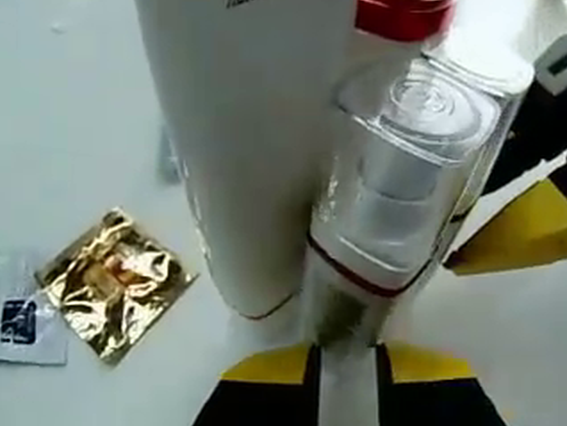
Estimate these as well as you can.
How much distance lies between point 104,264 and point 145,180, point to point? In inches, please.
2.3 inches
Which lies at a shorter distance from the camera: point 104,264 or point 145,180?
point 104,264
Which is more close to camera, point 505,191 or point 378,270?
point 378,270
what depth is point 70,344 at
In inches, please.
5.8 inches
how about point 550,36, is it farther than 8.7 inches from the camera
yes
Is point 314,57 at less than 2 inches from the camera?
no
